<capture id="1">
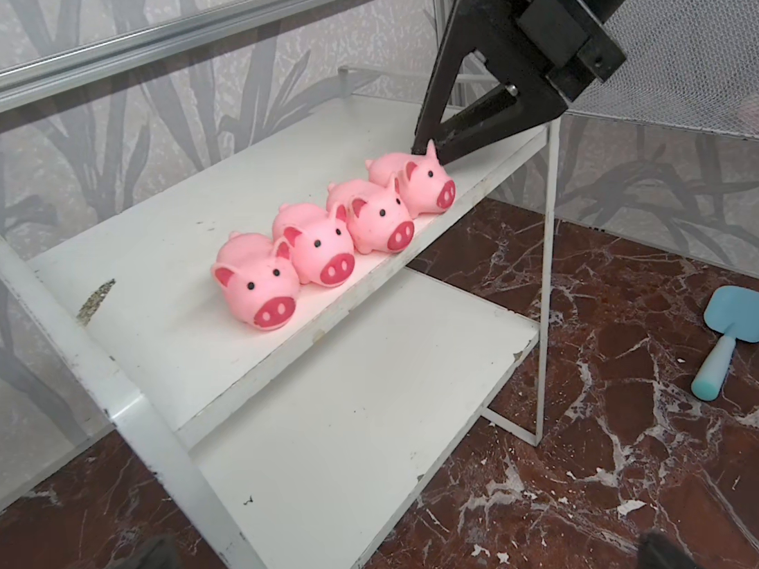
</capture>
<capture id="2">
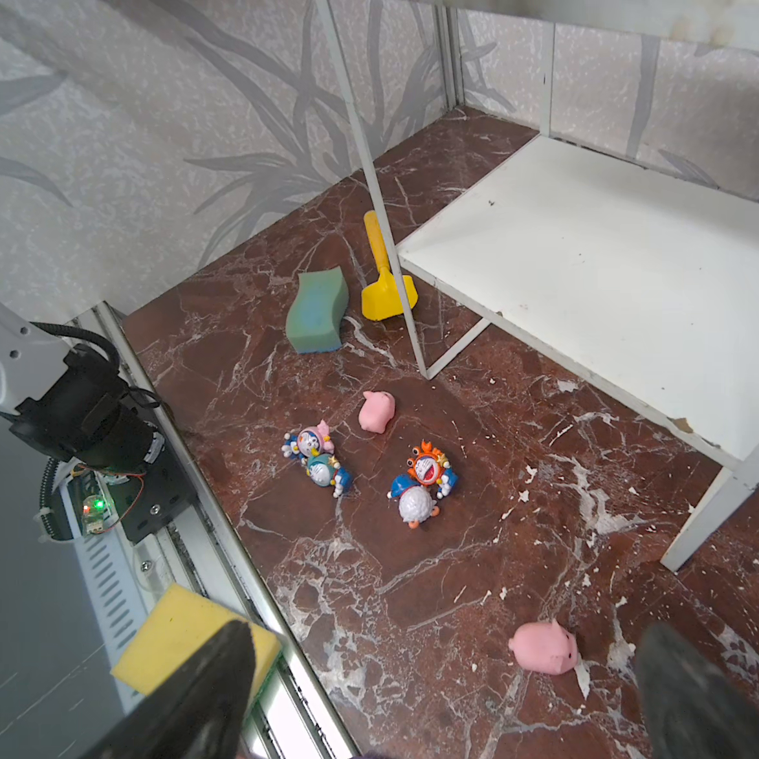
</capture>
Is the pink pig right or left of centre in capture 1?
left
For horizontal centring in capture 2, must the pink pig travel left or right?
left
